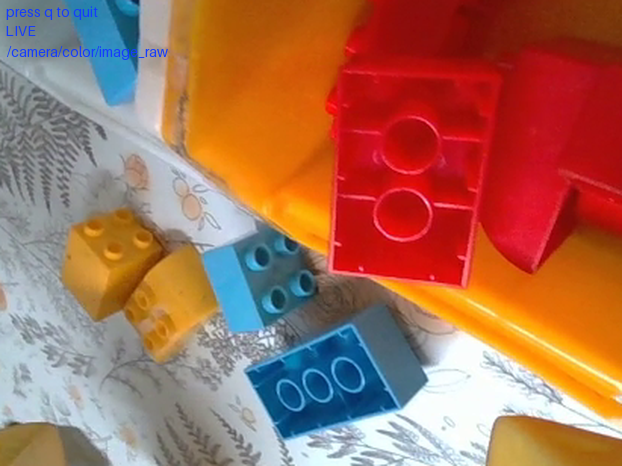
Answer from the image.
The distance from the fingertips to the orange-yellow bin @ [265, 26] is 8 centimeters.
